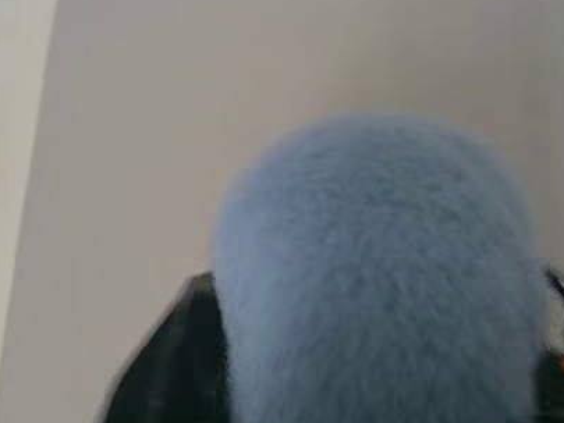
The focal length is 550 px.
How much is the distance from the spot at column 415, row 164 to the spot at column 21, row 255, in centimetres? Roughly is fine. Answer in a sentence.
The 3D distance between the spot at column 415, row 164 and the spot at column 21, row 255 comes to 29cm.
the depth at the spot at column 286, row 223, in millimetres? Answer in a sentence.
The spot at column 286, row 223 appears at a camera distance of 62mm.
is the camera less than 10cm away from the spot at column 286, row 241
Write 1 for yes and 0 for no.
1
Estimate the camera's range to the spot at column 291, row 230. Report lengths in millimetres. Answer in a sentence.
The z-distance from the camera to the spot at column 291, row 230 is 62mm.
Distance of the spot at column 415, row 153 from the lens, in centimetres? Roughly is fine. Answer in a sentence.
The spot at column 415, row 153 is at a depth of 6cm.
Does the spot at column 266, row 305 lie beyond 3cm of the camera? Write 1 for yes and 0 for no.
1
